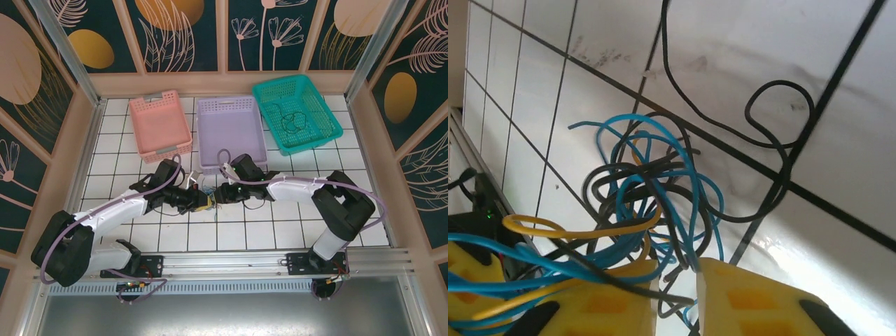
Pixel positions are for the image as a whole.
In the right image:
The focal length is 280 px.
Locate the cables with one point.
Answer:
(652, 182)

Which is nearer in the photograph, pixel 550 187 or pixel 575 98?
pixel 575 98

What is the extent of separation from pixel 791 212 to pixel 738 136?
4.0 cm

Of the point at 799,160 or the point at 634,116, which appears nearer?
the point at 799,160

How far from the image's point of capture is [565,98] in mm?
233

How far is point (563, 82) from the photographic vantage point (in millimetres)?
233

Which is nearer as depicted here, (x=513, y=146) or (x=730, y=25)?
(x=730, y=25)

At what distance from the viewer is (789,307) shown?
0.199ft

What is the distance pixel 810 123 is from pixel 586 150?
0.162 m

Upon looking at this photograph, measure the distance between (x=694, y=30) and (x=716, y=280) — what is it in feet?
0.400

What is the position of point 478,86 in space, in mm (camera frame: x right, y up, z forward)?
(-279, 122, 395)

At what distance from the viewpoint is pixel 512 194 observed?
1.089 ft

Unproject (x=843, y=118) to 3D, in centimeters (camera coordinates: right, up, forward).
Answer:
(6.3, 1.9, 10.0)

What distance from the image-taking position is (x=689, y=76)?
145 mm

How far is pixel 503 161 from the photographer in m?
0.345

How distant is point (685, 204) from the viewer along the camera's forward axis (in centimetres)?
15.2

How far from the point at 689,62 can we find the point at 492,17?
13.01 inches

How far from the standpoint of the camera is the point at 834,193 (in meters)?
0.104
